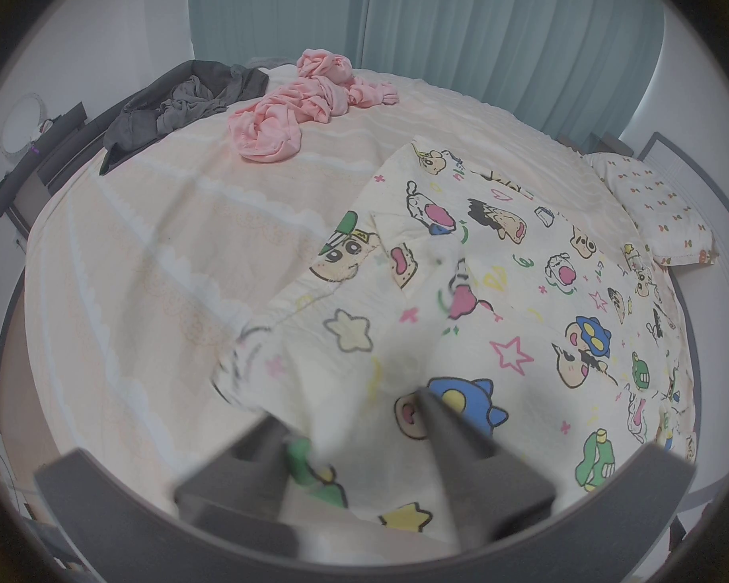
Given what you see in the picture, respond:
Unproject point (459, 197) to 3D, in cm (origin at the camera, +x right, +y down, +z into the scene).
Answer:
(8.0, -7.9, 15.6)

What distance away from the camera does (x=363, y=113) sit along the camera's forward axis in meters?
0.27

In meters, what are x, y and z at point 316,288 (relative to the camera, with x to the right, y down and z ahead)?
(-0.024, -0.001, 0.104)

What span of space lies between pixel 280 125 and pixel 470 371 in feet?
1.01

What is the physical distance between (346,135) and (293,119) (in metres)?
0.07

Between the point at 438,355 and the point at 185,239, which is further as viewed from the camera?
the point at 185,239

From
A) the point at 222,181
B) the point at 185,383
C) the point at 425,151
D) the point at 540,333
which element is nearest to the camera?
the point at 185,383

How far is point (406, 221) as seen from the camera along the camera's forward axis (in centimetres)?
12.8

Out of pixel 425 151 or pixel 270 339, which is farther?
pixel 425 151

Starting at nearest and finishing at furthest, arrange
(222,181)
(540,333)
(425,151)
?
(540,333) < (222,181) < (425,151)

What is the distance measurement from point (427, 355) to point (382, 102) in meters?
0.48

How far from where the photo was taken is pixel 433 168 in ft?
0.59

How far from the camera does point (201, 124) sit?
24.6cm

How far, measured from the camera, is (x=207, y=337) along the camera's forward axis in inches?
3.67

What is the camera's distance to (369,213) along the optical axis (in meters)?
0.13

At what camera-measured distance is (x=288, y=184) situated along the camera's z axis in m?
0.16

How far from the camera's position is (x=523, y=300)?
12.2 centimetres

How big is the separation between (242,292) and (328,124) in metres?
0.27

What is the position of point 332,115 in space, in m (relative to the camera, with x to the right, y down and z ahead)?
(-0.050, -0.278, 0.261)

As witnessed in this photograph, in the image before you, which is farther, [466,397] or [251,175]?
[251,175]

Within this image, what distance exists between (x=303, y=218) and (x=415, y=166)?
0.10 metres

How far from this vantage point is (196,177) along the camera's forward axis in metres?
0.16

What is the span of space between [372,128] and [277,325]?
10.93 inches
